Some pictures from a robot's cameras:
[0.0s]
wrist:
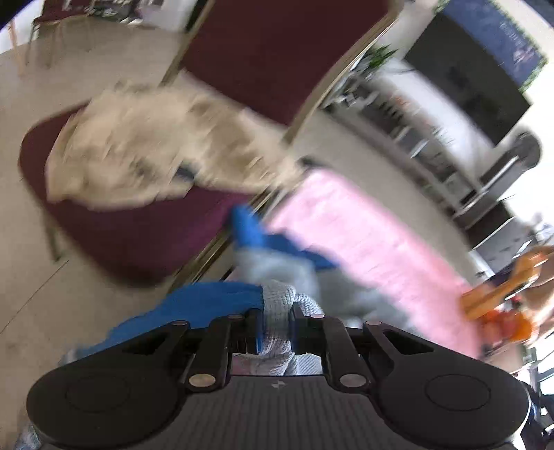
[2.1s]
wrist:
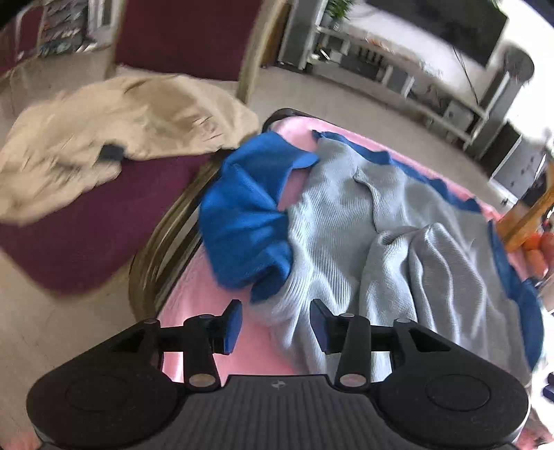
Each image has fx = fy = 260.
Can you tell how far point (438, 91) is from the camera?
167 cm
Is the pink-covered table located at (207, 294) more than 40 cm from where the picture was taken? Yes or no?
no
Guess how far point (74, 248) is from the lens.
17 cm
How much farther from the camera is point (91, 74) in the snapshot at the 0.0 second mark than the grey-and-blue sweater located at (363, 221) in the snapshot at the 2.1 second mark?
98 cm
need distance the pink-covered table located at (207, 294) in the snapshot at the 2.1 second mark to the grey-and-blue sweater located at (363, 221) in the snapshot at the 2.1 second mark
22 cm
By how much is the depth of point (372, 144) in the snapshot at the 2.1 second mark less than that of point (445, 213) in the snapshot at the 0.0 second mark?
172 cm
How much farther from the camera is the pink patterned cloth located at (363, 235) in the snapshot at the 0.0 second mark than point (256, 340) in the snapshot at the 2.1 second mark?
41 cm
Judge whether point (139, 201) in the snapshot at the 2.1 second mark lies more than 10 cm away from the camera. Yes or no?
yes
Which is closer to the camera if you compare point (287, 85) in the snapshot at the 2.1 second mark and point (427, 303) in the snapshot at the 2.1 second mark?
point (427, 303) in the snapshot at the 2.1 second mark
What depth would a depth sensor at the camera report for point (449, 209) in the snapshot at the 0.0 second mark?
217 cm
